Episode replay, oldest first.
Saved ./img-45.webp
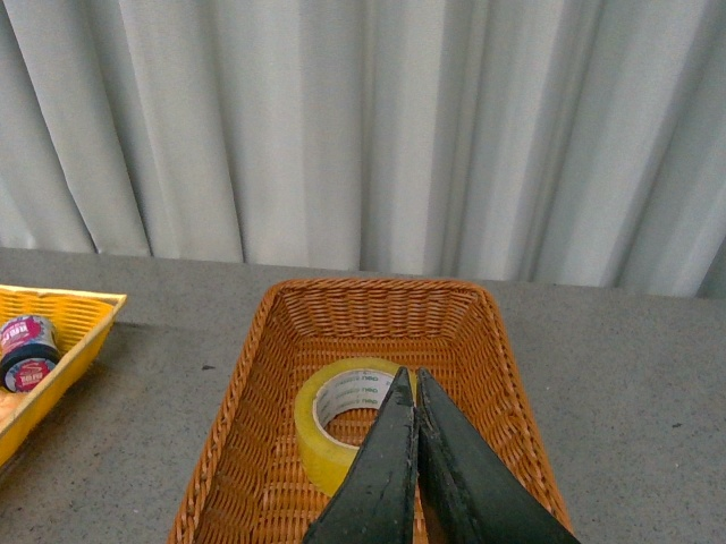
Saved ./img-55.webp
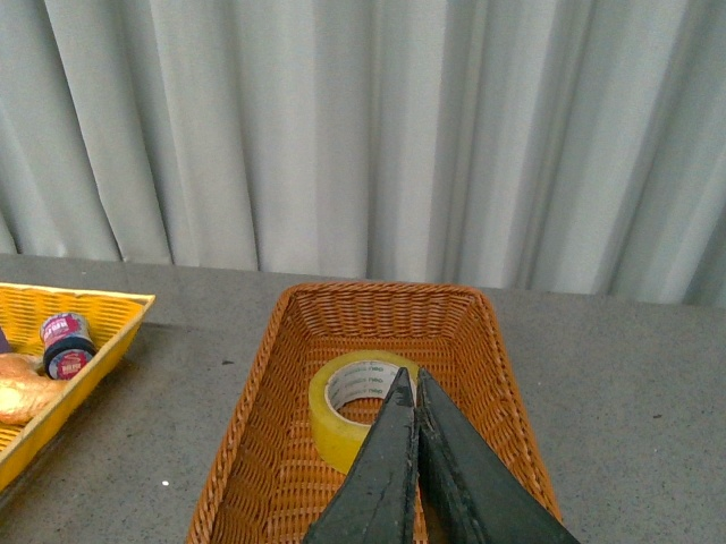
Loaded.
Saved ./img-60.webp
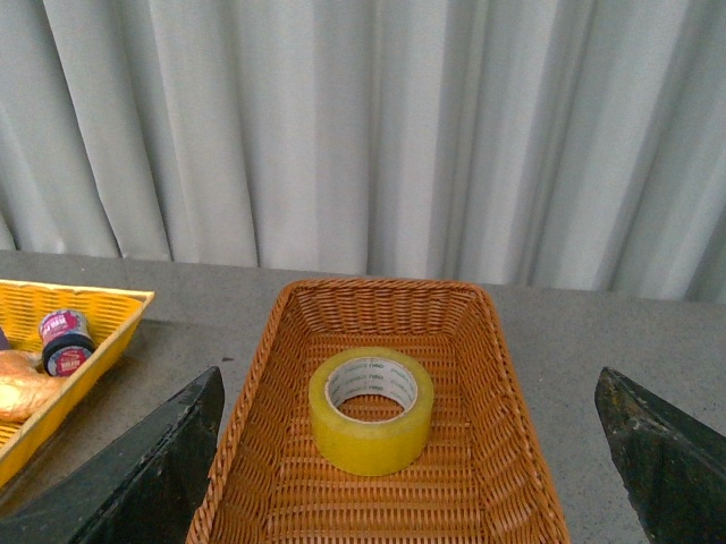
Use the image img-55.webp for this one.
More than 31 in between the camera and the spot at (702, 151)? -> nope
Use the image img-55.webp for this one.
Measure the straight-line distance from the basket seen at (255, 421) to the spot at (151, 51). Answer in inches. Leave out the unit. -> 18.8
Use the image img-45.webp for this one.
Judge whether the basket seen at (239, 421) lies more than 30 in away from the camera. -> nope
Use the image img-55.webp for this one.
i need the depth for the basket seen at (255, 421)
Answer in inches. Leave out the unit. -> 15.4
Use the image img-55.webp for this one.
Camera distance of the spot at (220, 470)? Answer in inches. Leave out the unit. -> 13.0
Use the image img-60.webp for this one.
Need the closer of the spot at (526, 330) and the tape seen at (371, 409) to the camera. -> tape seen at (371, 409)
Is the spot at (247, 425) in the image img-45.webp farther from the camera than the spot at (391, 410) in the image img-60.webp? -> nope
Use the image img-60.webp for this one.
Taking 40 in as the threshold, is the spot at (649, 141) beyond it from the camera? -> nope
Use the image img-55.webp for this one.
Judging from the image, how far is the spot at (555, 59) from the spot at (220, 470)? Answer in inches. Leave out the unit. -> 22.0
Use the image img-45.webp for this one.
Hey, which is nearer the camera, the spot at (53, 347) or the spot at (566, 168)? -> spot at (53, 347)
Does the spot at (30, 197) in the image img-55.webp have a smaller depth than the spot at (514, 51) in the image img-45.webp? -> nope
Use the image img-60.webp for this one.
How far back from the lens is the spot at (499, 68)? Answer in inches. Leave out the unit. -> 21.9
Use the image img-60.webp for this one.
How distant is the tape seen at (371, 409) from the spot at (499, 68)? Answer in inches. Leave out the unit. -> 17.2
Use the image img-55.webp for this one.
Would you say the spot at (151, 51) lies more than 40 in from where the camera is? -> nope
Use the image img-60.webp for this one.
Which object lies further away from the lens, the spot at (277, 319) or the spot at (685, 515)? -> spot at (277, 319)
